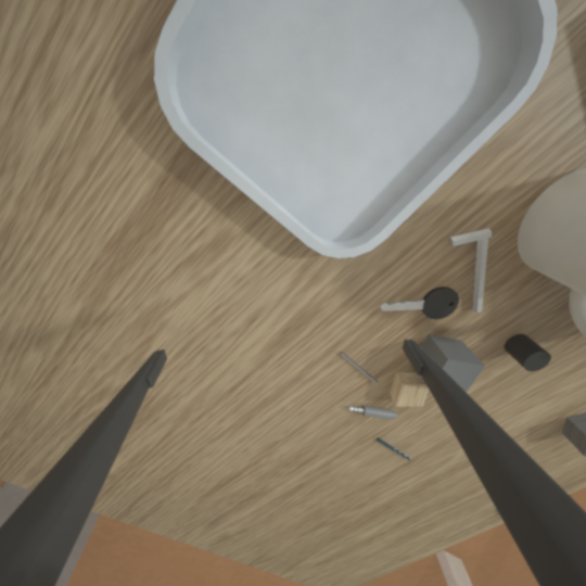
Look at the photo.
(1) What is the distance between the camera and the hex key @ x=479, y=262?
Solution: 20.1 cm
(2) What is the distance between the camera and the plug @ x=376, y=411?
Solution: 26.6 cm
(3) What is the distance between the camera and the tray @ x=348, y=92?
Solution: 15.2 cm
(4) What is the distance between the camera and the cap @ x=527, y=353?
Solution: 22.4 cm
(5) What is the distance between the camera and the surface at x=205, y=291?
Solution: 20.7 cm
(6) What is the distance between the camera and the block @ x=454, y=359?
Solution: 21.0 cm
